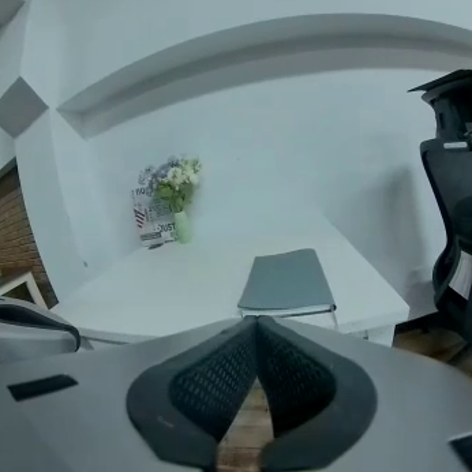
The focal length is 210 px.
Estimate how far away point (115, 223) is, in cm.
91.9
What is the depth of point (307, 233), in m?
0.66
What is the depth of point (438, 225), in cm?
79.3
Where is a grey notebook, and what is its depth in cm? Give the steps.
Position in the image: (289, 283)
Endpoints: (245, 287), (327, 279)
Size in the image = sqrt((327 - 245)^2 + (287 - 279)^2) = 82 px
Real size ≈ 15.7 cm
Depth = focal length * real size / size in the image = 210 * 15.7 / 82 = 40.2 cm
